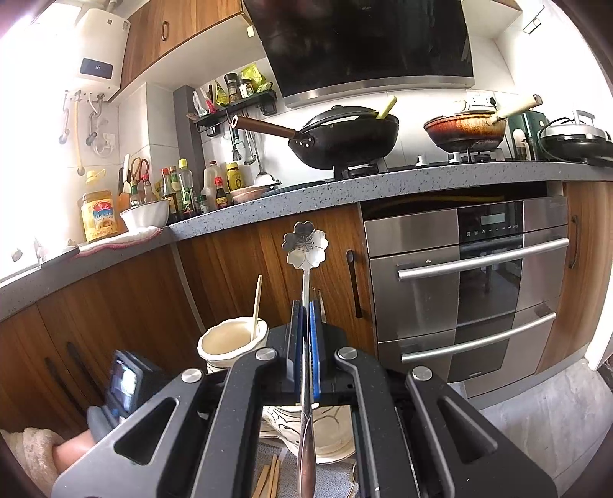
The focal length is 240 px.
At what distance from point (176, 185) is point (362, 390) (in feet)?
3.145

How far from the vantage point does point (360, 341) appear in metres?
0.513

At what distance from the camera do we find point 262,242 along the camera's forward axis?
0.503 meters

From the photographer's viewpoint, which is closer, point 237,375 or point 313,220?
point 237,375

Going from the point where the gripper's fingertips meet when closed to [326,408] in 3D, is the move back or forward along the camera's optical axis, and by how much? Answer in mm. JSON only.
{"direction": "forward", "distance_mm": 41}

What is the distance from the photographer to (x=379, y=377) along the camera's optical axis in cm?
6.5

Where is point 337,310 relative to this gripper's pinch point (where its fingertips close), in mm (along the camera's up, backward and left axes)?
(-93, -376, -74)

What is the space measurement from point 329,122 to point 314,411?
0.598m

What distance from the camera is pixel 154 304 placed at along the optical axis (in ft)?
1.537

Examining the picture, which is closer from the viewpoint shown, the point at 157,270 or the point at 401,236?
the point at 401,236

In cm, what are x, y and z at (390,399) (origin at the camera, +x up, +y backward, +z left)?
(-4.3, -5.5, -2.5)

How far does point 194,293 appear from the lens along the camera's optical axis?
0.590 meters

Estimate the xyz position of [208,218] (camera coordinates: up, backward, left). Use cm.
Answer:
(7.3, -48.5, 20.8)

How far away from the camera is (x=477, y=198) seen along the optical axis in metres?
0.405

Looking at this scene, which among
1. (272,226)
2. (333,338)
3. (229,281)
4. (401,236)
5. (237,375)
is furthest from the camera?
(229,281)

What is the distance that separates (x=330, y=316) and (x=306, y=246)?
0.403 m

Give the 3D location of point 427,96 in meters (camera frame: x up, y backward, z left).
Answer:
(0.689, -0.774, -0.549)

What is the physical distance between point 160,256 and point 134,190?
469 millimetres

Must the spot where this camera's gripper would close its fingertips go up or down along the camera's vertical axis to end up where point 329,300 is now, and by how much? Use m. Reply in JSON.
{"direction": "down", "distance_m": 0.071}

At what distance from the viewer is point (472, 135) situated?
0.502 meters

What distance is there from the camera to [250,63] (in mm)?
860

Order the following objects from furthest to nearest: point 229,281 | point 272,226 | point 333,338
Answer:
point 229,281, point 272,226, point 333,338

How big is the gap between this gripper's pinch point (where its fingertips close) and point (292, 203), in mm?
335

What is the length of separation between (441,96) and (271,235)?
99.0 cm

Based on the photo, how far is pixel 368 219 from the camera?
0.449 metres

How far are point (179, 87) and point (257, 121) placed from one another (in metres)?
0.894

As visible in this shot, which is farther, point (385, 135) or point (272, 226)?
point (385, 135)
